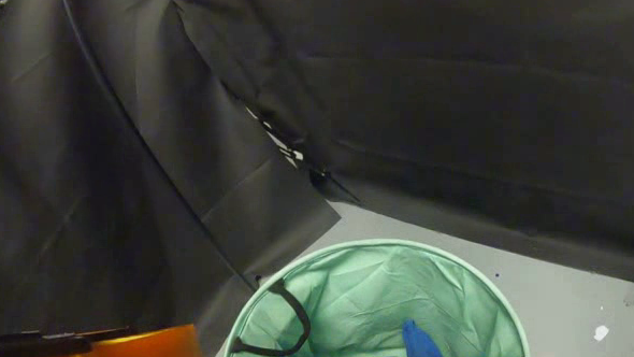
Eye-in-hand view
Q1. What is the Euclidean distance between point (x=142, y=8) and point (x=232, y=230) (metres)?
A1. 0.846 metres

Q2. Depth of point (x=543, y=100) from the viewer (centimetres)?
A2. 61.6 centimetres

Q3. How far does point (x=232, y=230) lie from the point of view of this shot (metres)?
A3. 1.052 metres

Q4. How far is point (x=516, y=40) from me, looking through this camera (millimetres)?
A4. 554 millimetres

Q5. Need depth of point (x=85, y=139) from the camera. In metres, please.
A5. 0.687 metres

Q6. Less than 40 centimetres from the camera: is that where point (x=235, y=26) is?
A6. no

